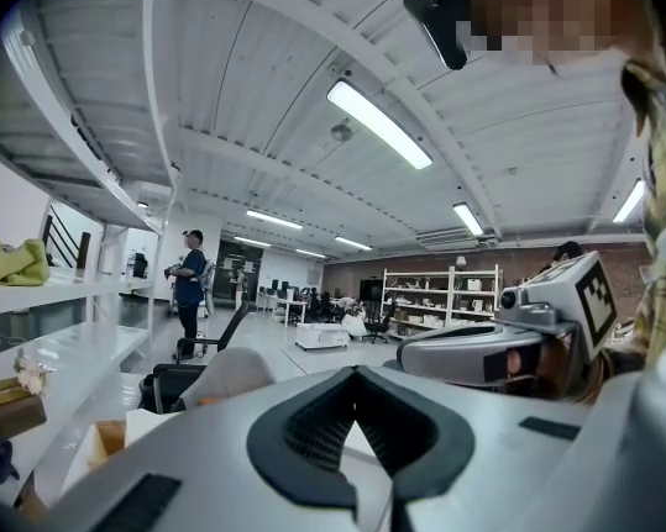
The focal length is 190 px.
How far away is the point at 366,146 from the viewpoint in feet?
7.12

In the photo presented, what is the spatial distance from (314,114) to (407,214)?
106.11 inches

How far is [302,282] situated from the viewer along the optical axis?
211.76 inches

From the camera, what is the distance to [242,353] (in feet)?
2.81

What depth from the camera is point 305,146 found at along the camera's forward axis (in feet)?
7.71

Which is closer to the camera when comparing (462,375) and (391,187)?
(462,375)

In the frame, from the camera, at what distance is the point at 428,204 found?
3.17 meters

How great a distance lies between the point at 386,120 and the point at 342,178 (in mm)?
1664

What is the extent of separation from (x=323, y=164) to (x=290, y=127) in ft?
2.55

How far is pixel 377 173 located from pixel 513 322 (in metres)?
3.00

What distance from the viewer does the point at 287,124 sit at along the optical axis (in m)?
1.99

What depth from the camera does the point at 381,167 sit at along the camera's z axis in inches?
99.36

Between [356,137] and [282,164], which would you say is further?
[282,164]

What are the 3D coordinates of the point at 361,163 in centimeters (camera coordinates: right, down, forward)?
(39.5, -150.6, 253.4)

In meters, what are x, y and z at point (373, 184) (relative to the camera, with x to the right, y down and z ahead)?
(0.670, -1.386, 2.978)

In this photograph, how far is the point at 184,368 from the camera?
84.6 cm

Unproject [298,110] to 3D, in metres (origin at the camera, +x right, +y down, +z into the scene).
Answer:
(-0.414, -1.747, 1.766)

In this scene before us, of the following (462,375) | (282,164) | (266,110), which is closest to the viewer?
(462,375)

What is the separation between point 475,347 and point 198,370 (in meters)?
1.29

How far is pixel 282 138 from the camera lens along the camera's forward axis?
225.0 centimetres

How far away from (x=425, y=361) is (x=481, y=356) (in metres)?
0.04

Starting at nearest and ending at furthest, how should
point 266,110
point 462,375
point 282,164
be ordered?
point 462,375, point 266,110, point 282,164
